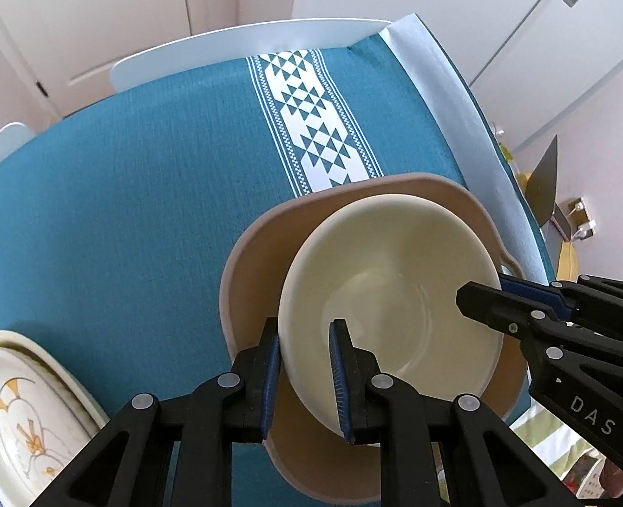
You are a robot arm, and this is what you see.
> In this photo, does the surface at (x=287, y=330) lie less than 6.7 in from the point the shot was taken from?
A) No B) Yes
B
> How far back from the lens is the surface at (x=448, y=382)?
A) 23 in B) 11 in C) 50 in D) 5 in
D
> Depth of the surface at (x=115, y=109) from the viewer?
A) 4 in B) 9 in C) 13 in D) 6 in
D
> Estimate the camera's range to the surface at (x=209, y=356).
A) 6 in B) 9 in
A
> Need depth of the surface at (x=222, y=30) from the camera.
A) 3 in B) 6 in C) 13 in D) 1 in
B
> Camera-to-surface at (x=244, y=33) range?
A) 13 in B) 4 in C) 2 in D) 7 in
D
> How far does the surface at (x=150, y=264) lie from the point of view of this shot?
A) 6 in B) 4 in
A
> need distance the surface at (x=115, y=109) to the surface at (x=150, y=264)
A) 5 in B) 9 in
A
